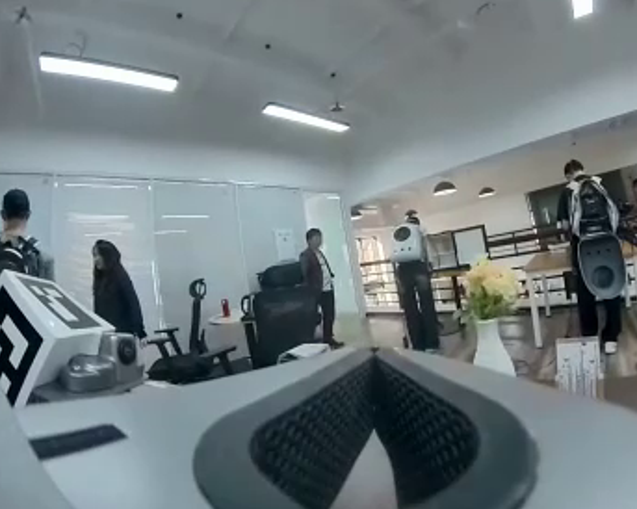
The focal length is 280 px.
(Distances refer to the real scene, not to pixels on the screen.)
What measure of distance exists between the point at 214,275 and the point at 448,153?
3.53 meters

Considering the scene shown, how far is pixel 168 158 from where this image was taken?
338.8 centimetres

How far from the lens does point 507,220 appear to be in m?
3.77

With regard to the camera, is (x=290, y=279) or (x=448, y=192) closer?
(x=290, y=279)

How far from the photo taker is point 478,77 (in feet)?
9.35

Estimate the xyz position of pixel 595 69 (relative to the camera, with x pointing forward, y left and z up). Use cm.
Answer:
(176.3, -305.8, 205.7)

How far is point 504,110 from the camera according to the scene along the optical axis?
8.929 feet

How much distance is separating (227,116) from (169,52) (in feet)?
4.17

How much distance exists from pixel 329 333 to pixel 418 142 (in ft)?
9.78

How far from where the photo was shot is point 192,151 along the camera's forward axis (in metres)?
3.57

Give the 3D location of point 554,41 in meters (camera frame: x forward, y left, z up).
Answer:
(1.990, -2.718, 2.523)

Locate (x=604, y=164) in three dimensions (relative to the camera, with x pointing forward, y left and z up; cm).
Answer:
(254.0, -399.2, 118.0)

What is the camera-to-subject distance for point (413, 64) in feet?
10.48

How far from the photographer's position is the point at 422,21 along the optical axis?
2459 mm

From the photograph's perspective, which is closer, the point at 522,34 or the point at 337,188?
the point at 522,34

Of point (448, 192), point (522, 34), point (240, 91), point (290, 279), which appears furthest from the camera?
point (448, 192)

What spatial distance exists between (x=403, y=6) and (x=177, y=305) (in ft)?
14.03

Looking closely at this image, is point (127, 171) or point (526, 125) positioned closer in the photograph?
point (526, 125)

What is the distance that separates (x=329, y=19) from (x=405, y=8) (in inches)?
34.47

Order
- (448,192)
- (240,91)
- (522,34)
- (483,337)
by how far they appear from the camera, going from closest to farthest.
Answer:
(483,337)
(522,34)
(240,91)
(448,192)

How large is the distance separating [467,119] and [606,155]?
219.5 cm

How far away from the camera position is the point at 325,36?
2732 millimetres

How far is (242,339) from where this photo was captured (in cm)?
306.7
